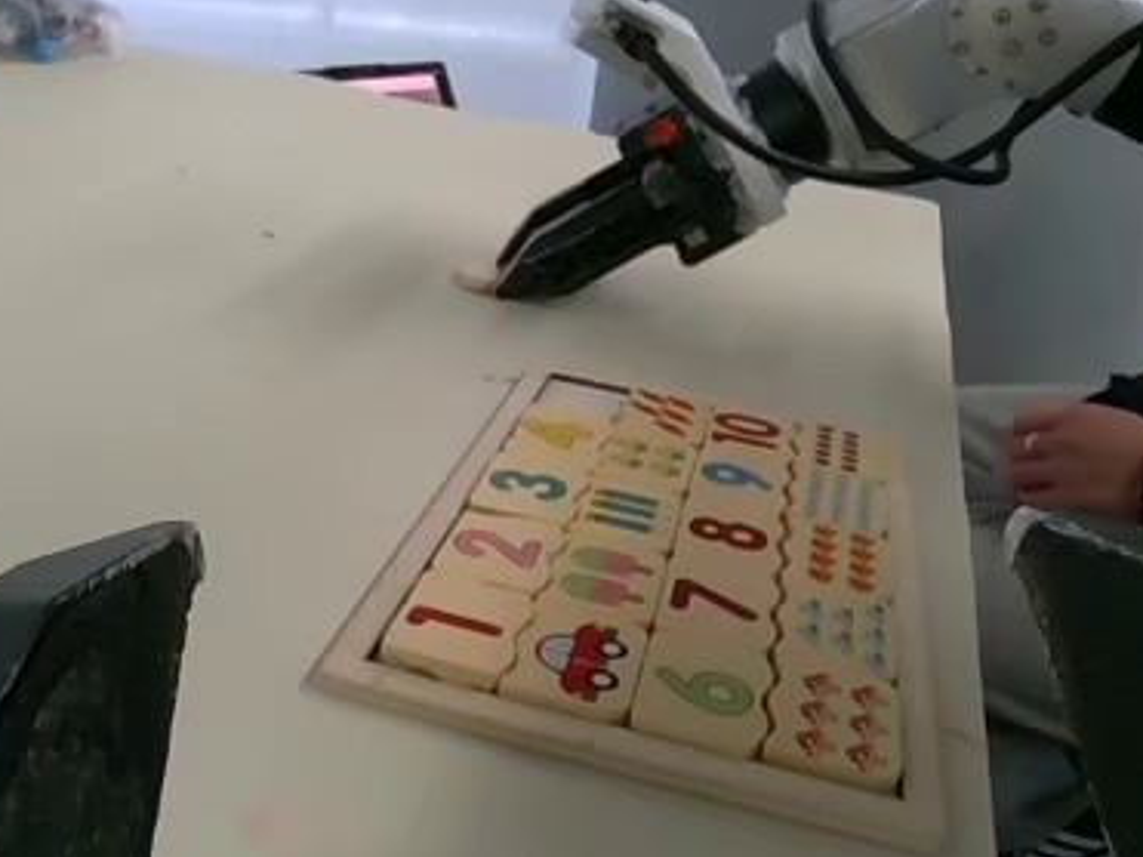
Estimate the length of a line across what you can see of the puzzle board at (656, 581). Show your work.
Actual size ~ 13.1 cm
Endpoints: (419, 521), (923, 650)
Size in pixels = sqrt((923 - 419)**2 + (650 - 521)**2) = 520 px
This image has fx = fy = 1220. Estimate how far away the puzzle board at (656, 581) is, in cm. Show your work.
Depth = focal length * actual size / size in pixels = 1220 * 13.1 / 520 = 30.7 cm
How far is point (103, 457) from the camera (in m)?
0.342
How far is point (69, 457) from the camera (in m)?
0.340
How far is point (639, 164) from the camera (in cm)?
48.5
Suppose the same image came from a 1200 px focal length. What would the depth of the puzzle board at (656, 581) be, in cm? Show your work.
Depth = focal length * actual size / size in pixels = 1200 * 13.1 / 520 = 30.2 cm
